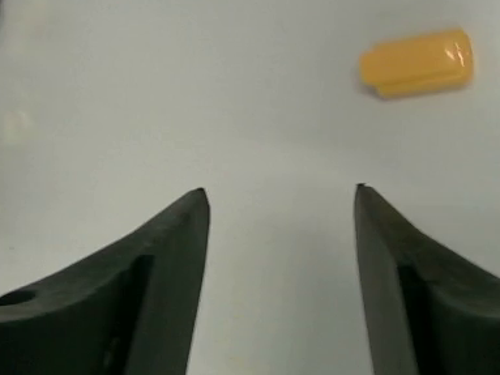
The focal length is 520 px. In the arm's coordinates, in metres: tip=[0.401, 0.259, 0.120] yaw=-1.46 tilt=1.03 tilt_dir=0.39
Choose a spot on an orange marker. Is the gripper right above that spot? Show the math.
Orange marker: pixel (431, 63)
Going straight down, the gripper lands at: (376, 192)
Offset right in the image ≈ 0.030 m
Offset up in the image ≈ 0.052 m
Image right, in the arm's axes = (cos(yaw), sin(yaw)) = (cos(-1.46), sin(-1.46)) = (0.111, -0.994)
Image up, in the arm's axes = (-sin(yaw), cos(yaw)) = (0.994, 0.111)
Move = offset right * image right + offset up * image up = 0.030 * (0.111, -0.994) + 0.052 * (0.994, 0.111) = (0.055, -0.024) m
Target = tip + move = (0.401, 0.259) + (0.055, -0.024) = (0.456, 0.235) m
Length of the move = sqrt(0.055^2 + (-0.024)^2) = 0.060 m
Lined up (within 0.02 m)? 0.060 >= 0.02, so no
